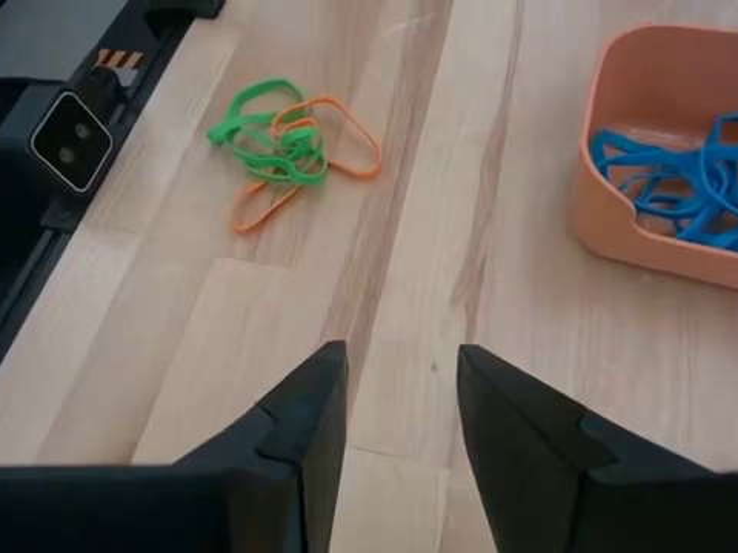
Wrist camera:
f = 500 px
What vertical jog, in the end effector's frame, puts the fingertips in line with the orange basket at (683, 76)? Report lengths in metres. Answer in a sentence.
Answer:
Moving 0.064m up aligns it.
Compute the lateral displacement of the orange basket from the center of the fingertips. Report lengths in metres. Tell me briefly.
Answer:
0.145m right, more or less.
I need the approach-axis distance from the fingertips to the orange basket. Report lengths in metres. Tell me briefly.
Answer:
The orange basket: 0.161m.
